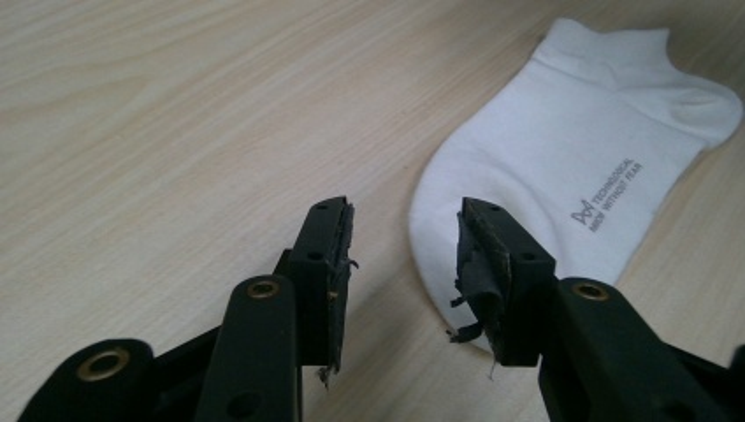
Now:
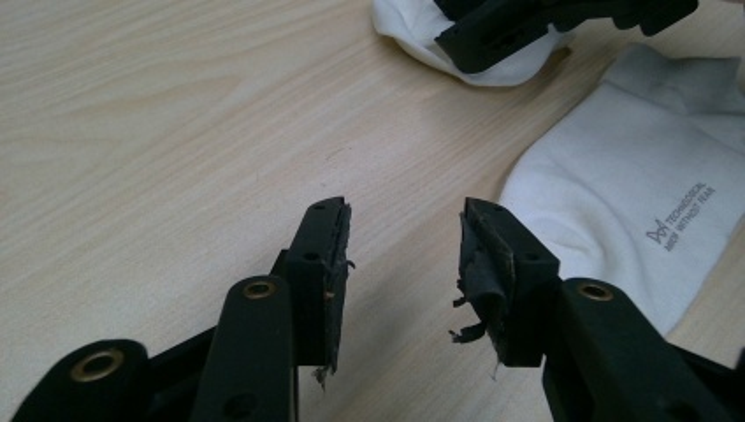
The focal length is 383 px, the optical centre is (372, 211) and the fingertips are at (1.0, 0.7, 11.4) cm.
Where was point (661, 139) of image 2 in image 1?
[590, 117]
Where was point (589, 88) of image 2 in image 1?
[517, 68]
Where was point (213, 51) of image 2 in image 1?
[119, 52]
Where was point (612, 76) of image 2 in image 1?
[541, 54]
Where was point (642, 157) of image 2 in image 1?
[570, 136]
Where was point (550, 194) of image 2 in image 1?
[470, 181]
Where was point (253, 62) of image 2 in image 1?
[163, 61]
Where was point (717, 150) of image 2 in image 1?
[646, 125]
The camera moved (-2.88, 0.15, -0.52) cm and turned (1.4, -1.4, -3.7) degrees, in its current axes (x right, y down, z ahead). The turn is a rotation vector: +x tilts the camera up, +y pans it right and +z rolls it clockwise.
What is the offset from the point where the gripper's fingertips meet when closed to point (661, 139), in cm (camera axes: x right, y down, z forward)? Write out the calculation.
In image 1: (590, 117)
Lens distortion: small
With the camera's turn undone = (590, 117) rotated by (-1.4, 1.4, 3.7) degrees = (607, 140)
Disparity in x = 607 - 661 = -54 px
Pixels from centre = 607 - 372 = 235 px
Depth = (focal length · move right - pixels from centre · move ahead) / disparity = (383 · (-2.88) - 235 · (-0.52)) / (-54) = (-1103.04 - (-122.2)) / (-54) = -980.84 / (-54) = 18.2 cm
Right of the camera = (x - centre x) · depth / focal length = (661 - 372) · 18.2 / 383 = 13.7 cm
Down from the camera = (y - centre y) · depth / focal length = (139 - 211) · 18.2 / 383 = -3.4 cm
From the fingertips = (right, down, depth) - fingertips = (13.7, -3.4, 18.2) - (1.0, 0.7, 11.4) = (12.7, -4.1, 6.8) cm
Would closing now pinch that exact spot? no
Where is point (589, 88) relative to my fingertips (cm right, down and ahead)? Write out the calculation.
In image 1: (517, 68)
Lens distortion: small
With the camera's turn undone = (517, 68) rotated by (-1.4, 1.4, 3.7) degrees = (535, 87)
Disparity in x = 535 - 589 = -54 px
Pixels from centre = 535 - 372 = 163 px
Depth = (focal length · move right - pixels from centre · move ahead) / disparity = (383 · (-2.88) - 163 · (-0.52)) / (-54) = (-1103.04 - (-84.76)) / (-54) = -1018.28 / (-54) = 18.9 cm
Right of the camera = (x - centre x) · depth / focal length = (589 - 372) · 18.9 / 383 = 10.7 cm
Down from the camera = (y - centre y) · depth / focal length = (88 - 211) · 18.9 / 383 = -6.1 cm
From the fingertips = (right, down, depth) - fingertips = (10.7, -6.1, 18.9) - (1.0, 0.7, 11.4) = (9.7, -6.8, 7.5) cm
Would closing now pinch that exact spot? no
